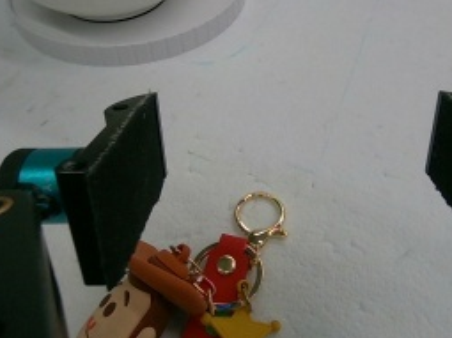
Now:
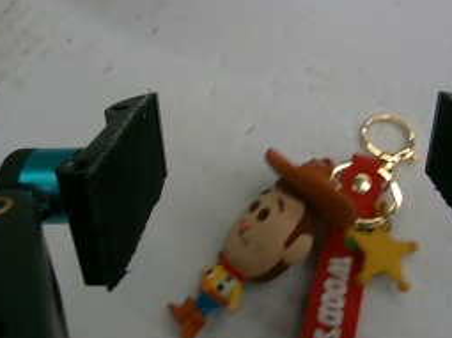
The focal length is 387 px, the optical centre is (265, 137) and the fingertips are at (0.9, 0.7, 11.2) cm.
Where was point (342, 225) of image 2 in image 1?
[198, 312]
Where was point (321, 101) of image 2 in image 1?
[199, 183]
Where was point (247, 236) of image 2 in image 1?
[91, 334]
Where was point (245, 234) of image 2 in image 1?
[90, 332]
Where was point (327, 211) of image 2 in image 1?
[177, 301]
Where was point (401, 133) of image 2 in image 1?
[274, 208]
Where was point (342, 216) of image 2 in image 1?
[194, 305]
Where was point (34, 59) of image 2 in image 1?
out of view
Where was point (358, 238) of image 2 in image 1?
[216, 323]
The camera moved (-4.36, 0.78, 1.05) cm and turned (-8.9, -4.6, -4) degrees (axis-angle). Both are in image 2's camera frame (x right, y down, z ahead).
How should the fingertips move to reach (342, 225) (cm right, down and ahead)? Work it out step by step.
Match in image 1: (198, 312)
Lens distortion: small
With the camera's turn undone = (198, 312) rotated by (8.9, 4.6, 4) degrees = (223, 239)
Shift in x = 223 - 342 = -119 px
Pixels from centre = 223 - 265 = -42 px
Depth = (focal length * move right - pixels from centre * move ahead) / shift = (387 * (-4.36) - (-42) * 1.05) / (-119) = (-1687.32 - (-44.1)) / (-119) = -1643.22 / (-119) = 13.8 cm
Right of the camera = (x - centre x) * depth / focal length = (342 - 265) * 13.8 / 387 = 2.7 cm
Down from the camera = (y - centre y) * depth / focal length = (225 - 137) * 13.8 / 387 = 3.1 cm
Offset = (right, down, depth) - fingertips = (2.7, 3.1, 13.8) - (0.9, 0.7, 11.2) = (1.8, 2.4, 2.6) cm
If I closed now, would that point be between the fingertips? no
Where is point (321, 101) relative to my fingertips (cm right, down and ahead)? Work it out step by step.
Match in image 1: (199, 183)
Lens distortion: small
With the camera's turn undone = (199, 183) rotated by (8.9, 4.6, 4) degrees = (230, 119)
Shift in x = 230 - 321 = -91 px
Pixels from centre = 230 - 265 = -35 px
Depth = (focal length * move right - pixels from centre * move ahead) / shift = (387 * (-4.36) - (-35) * 1.05) / (-91) = (-1687.32 - (-36.75)) / (-91) = -1650.57 / (-91) = 18.1 cm
Right of the camera = (x - centre x) * depth / focal length = (321 - 265) * 18.1 / 387 = 2.6 cm
Down from the camera = (y - centre y) * depth / focal length = (101 - 137) * 18.1 / 387 = -1.7 cm
Offset = (right, down, depth) - fingertips = (2.6, -1.7, 18.1) - (0.9, 0.7, 11.2) = (1.7, -2.4, 6.9) cm
If I closed now, would that point be between the fingertips? no
